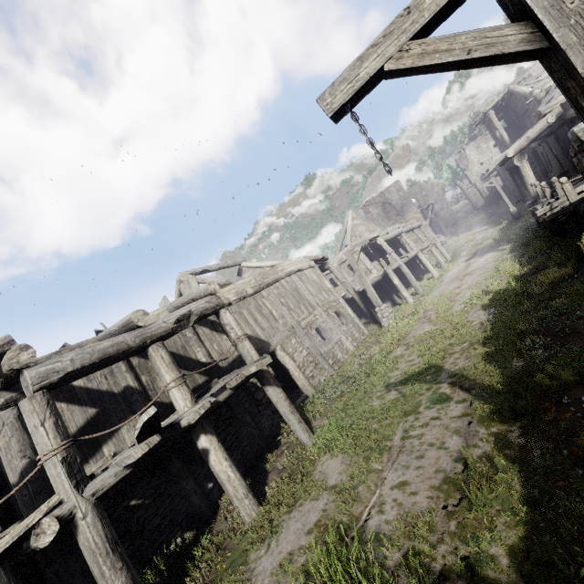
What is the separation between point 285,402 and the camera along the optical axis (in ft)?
26.6

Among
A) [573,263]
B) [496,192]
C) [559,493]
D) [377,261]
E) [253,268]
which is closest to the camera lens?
[559,493]

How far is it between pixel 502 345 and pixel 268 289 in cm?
927

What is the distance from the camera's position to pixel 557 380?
4.82 meters

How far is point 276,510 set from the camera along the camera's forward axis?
5785 mm

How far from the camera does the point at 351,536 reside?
165 inches

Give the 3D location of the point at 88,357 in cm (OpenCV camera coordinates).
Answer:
(-400, 128, 575)

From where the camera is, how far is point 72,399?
709cm

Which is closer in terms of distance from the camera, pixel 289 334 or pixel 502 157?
pixel 289 334

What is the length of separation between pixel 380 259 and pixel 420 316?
23.5 feet

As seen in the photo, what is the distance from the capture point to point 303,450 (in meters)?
7.72

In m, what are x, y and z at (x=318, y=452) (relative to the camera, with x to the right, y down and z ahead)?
(0.60, 3.58, 6.53)

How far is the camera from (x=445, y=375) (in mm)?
6961

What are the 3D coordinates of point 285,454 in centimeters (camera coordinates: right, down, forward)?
(-19, 442, 792)

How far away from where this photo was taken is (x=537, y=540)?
2.99m

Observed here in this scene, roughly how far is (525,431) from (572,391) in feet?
3.74

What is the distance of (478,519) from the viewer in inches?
134

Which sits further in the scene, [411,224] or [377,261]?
[411,224]

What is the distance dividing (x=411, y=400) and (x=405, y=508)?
9.99ft

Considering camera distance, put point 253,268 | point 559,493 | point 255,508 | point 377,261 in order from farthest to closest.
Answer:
1. point 377,261
2. point 253,268
3. point 255,508
4. point 559,493

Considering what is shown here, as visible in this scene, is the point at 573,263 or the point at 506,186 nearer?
the point at 573,263

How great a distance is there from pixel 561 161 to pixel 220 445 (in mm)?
22601

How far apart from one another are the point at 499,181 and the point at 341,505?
65.0 meters
